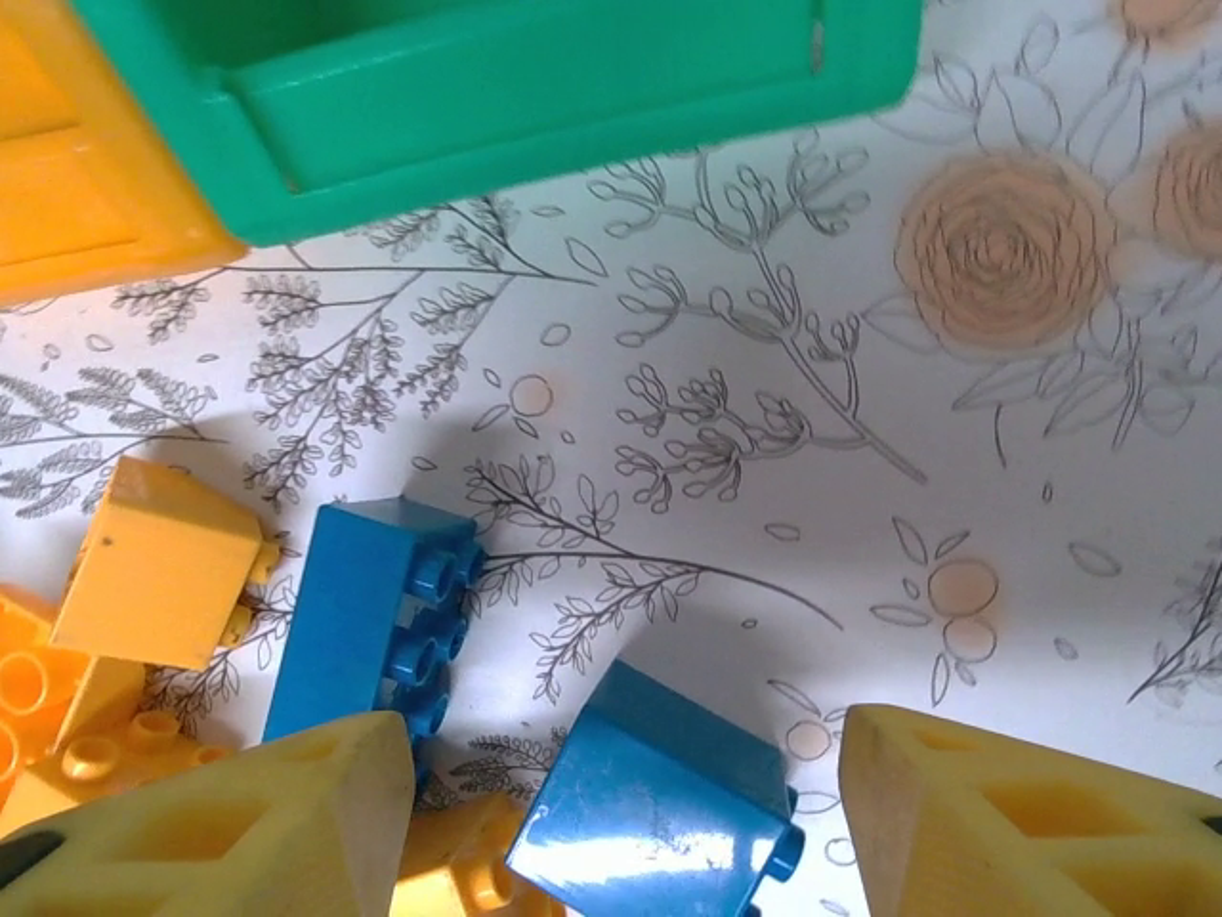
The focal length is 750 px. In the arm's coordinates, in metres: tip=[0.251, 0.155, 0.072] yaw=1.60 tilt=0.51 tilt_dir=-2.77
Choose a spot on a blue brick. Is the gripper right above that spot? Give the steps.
Blue brick: pixel (659, 803)
Where the gripper would land: (678, 644)
Offset right in the picture ≈ 0.000 m
Offset up in the picture ≈ -0.020 m
Picture right, in the arm's axes = (cos(yaw), sin(yaw)) = (cos(1.60), sin(1.60)) = (-0.029, 1.000)
Picture up, in the arm's axes = (-sin(yaw), cos(yaw)) = (-1.000, -0.029)
Move = offset right · picture right + offset up · picture up = 0.000 · (-0.029, 1.000) + (-0.020) · (-1.000, -0.029) = (0.020, 0.001) m
New position = tip + move = (0.251, 0.155) + (0.020, 0.001) = (0.271, 0.156) m
Distance to move = √(0.020² + 0.001²) = 0.02002 m
Lined up (within 0.02 m)? 0.02002 ≥ 0.02, so no
